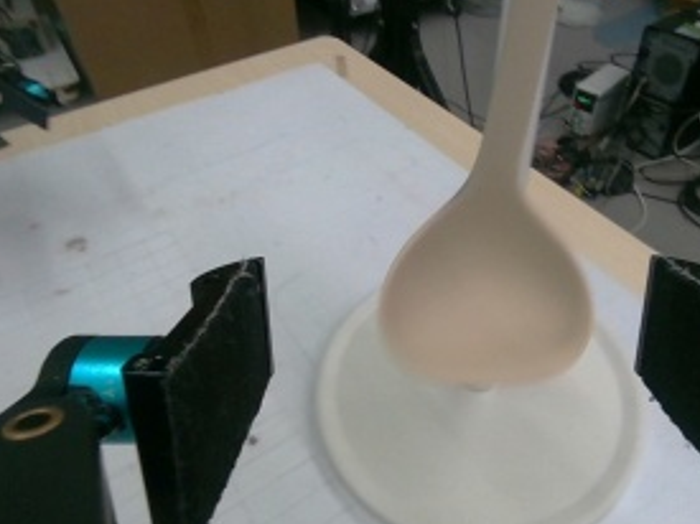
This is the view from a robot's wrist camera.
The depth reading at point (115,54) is 6 feet.
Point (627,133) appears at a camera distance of 5 feet.
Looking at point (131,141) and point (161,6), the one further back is point (161,6).
